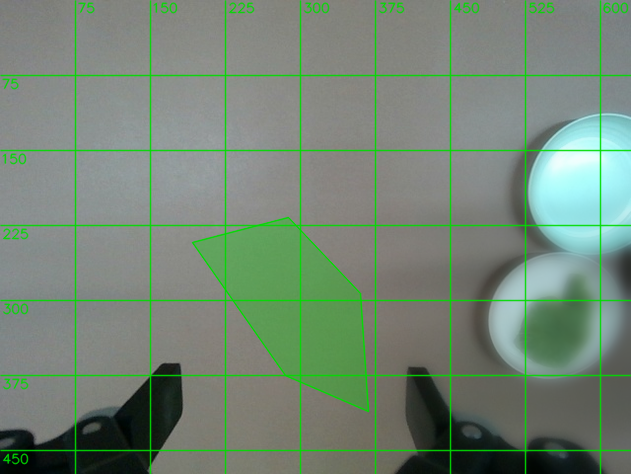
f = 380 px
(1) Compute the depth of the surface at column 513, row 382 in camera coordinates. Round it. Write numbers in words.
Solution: sixty-one centimetres
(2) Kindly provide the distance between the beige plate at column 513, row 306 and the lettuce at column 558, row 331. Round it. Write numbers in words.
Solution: eight centimetres
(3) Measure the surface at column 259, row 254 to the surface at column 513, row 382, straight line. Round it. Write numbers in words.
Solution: forty-five centimetres
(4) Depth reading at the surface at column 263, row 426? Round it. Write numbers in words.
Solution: sixty-three centimetres
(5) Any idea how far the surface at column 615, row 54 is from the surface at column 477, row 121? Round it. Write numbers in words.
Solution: twenty-one centimetres
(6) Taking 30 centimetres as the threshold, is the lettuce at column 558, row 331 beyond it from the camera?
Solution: yep
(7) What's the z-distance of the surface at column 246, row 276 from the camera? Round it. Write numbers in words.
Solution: fifty-nine centimetres
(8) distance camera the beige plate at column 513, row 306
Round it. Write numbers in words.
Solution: fifty-eight centimetres
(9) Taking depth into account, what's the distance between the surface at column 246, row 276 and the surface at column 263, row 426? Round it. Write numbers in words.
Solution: twenty-five centimetres
